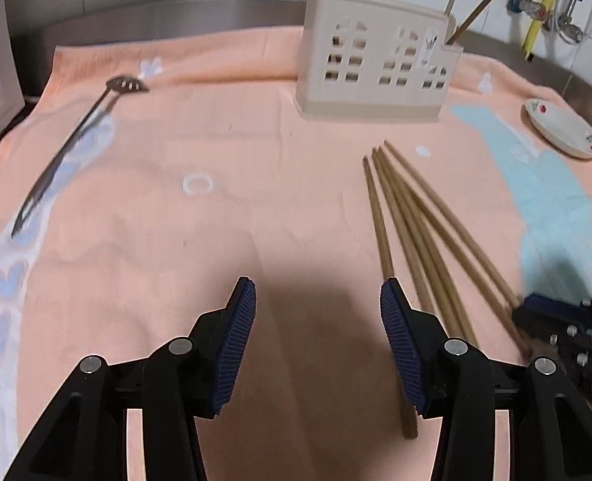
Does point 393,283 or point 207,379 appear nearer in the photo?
point 207,379

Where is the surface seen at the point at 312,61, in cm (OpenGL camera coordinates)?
(1.5, 17.9, -28.2)

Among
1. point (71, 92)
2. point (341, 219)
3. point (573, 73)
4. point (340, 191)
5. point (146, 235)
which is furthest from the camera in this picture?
point (573, 73)

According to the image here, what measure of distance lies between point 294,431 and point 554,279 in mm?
247

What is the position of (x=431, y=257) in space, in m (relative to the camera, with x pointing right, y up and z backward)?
(0.098, -0.014, -0.217)

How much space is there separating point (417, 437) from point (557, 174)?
1.341ft

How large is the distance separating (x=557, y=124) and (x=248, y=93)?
0.570m

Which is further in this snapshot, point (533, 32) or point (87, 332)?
point (533, 32)

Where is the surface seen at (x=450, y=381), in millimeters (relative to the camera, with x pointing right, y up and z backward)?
(39, -38, -69)

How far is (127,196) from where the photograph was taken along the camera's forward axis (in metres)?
0.222

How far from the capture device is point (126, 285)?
180 mm

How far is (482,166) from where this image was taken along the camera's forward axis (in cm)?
31.1

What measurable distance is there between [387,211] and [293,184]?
8.0 centimetres

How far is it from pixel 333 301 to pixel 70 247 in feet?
0.626

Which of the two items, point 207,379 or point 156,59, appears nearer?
point 207,379

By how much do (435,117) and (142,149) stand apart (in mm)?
355

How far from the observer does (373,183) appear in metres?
0.265

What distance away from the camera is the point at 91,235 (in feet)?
0.647

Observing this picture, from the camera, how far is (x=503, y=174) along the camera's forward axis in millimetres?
307

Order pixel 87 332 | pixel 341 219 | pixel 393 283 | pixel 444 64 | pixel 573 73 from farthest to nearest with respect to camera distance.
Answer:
1. pixel 573 73
2. pixel 444 64
3. pixel 341 219
4. pixel 87 332
5. pixel 393 283

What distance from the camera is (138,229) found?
0.684ft

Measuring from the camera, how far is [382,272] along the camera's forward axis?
0.683 feet

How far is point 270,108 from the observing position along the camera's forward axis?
1.100 ft
